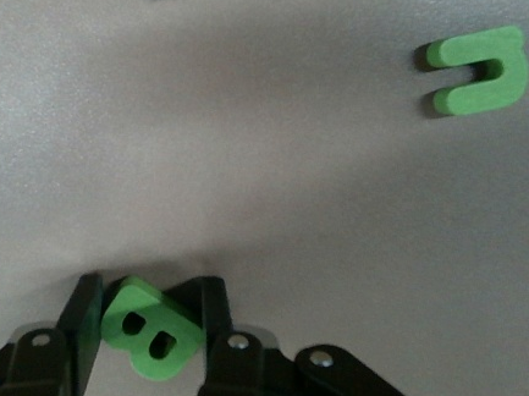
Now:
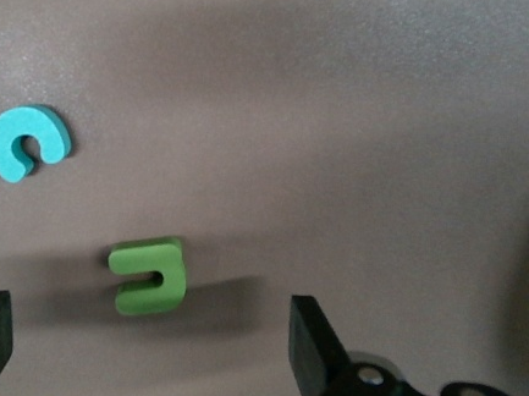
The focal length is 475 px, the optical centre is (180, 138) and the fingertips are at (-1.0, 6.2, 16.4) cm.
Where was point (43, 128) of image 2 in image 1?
out of view
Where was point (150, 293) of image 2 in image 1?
[487, 86]
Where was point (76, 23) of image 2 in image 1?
out of view
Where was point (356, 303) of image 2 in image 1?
out of view
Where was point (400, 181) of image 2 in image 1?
out of view
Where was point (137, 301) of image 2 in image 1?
[471, 96]
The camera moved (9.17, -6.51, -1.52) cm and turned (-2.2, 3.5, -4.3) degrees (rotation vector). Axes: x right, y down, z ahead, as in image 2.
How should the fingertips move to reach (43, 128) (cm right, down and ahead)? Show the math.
Same point in image 1: out of view, so can't triangulate
Depth ≈ 14.9 cm
Right of the camera = (x − centre x) × depth ÷ focal length = (43 − 180) × 14.9 ÷ 475 = -4.3 cm
Down from the camera = (y − centre y) × depth ÷ focal length = (128 − 138) × 14.9 ÷ 475 = -0.3 cm
From the fingertips = (right, down, depth) − fingertips = (-4.3, -0.3, 14.9) − (-1.0, 6.2, 16.4) = (-3.3, -6.5, -1.5) cm
Would the fingertips close on that exact spot? no
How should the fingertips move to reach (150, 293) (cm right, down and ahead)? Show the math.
Same point in image 1: (487, 86)
Lens distortion: small
With the camera's turn undone = (487, 86) rotated by (2.2, -3.5, 4.3) degrees = (452, 91)
Shift in x = 452 − 150 = 302 px
Pixels from centre = 452 − 180 = 272 px
Depth = (focal length × move right − pixels from centre × move ahead) ÷ shift = (475 × 9.17 − 272 × (-1.52)) ÷ 302 = (4355.75 − (-413.44)) ÷ 302 = 4769.19 ÷ 302 = 15.8 cm
Right of the camera = (x − centre x) × depth ÷ focal length = (150 − 180) × 15.8 ÷ 475 = -1.0 cm
Down from the camera = (y − centre y) × depth ÷ focal length = (293 − 138) × 15.8 ÷ 475 = 5.2 cm
From the fingertips = (right, down, depth) − fingertips = (-1.0, 5.2, 15.8) − (-1.0, 6.2, 16.4) = (0.0, -1.0, -0.6) cm
Would the fingertips close on that exact spot? maybe
